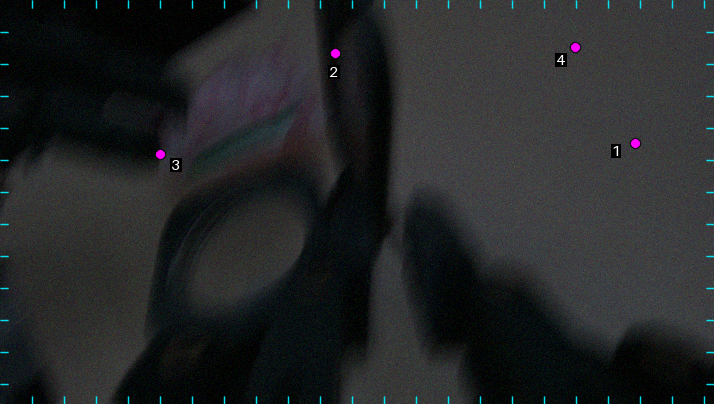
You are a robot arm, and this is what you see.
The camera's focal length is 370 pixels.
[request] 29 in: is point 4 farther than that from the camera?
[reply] no
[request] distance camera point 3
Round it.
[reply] The depth is 6 in.
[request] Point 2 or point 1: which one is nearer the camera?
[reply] It looks like point 2 is nearer.
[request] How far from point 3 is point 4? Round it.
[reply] Approximately 13 in.
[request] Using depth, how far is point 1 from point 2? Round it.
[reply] It comes to 8 in.
